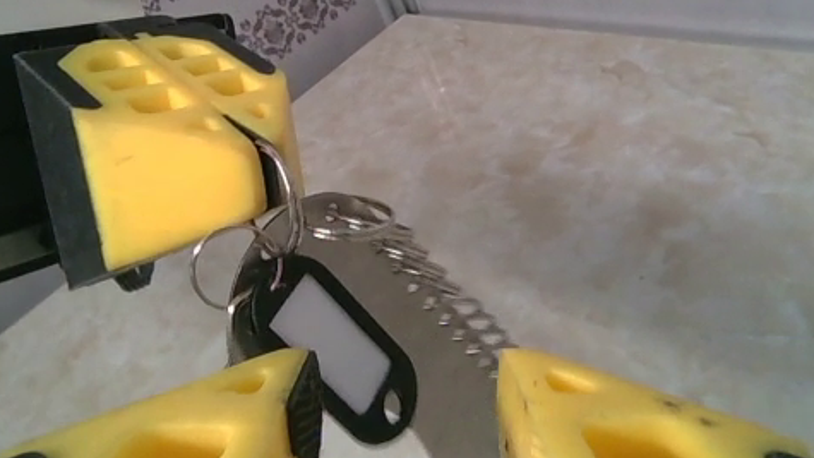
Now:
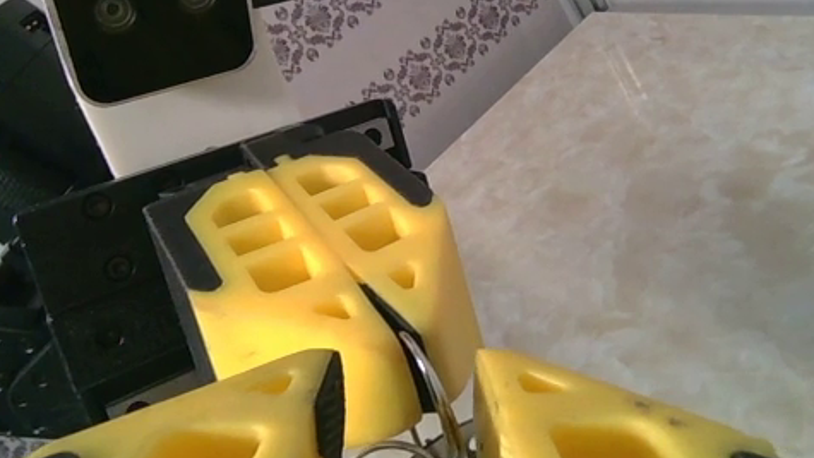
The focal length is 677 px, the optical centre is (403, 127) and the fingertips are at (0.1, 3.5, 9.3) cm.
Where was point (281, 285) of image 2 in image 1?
[154, 110]
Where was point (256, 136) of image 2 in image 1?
[110, 19]
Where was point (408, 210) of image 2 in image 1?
[256, 75]
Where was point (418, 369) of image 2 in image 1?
[271, 163]
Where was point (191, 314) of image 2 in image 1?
[68, 133]
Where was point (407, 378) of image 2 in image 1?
[258, 172]
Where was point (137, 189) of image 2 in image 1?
out of view
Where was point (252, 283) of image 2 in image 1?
[129, 107]
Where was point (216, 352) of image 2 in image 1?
[94, 158]
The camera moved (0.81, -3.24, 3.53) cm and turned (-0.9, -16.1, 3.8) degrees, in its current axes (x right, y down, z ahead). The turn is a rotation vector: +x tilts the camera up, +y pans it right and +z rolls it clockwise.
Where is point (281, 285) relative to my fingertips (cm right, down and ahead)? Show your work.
In image 1: (154, 110)
Lens distortion: small
Corrected for the turn = (154, 110) rotated by (0.9, 16.1, -3.8) degrees = (354, 110)
Disparity in y = 110 - 285 = -175 px
Pixels from centre = 110 - 127 = -17 px
Depth = (focal length * move down - pixels from centre * move ahead) / disparity = (677 * (-3.24) - (-17) * 3.53) / (-175) = (-2193.48 - (-60.01)) / (-175) = -2133.47 / (-175) = 12.2 cm
Right of the camera = (x - centre x) * depth / focal length = (281 - 403) * 12.2 / 677 = -2.2 cm
Down from the camera = (y - centre y) * depth / focal length = (285 - 127) * 12.2 / 677 = 2.8 cm
From the fingertips = (right, down, depth) - fingertips = (-2.2, 2.8, 12.2) - (0.1, 3.5, 9.3) = (-2.3, -0.7, 2.9) cm
Would the fingertips close on that exact spot? no
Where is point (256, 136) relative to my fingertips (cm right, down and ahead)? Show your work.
In image 1: (110, 19)
Lens distortion: small
Corrected for the turn = (110, 19) rotated by (0.9, 16.1, -3.8) degrees = (310, 29)
Disparity in y = 29 - 136 = -107 px
Pixels from centre = 29 - 127 = -98 px
Depth = (focal length * move down - pixels from centre * move ahead) / disparity = (677 * (-3.24) - (-98) * 3.53) / (-107) = (-2193.48 - (-345.94)) / (-107) = -1847.54 / (-107) = 17.3 cm
Right of the camera = (x - centre x) * depth / focal length = (256 - 403) * 17.3 / 677 = -3.8 cm
Down from the camera = (y - centre y) * depth / focal length = (136 - 127) * 17.3 / 677 = 0.2 cm
From the fingertips = (right, down, depth) - fingertips = (-3.8, 0.2, 17.3) - (0.1, 3.5, 9.3) = (-3.9, -3.3, 8.0) cm
Would the fingertips close on that exact spot? no
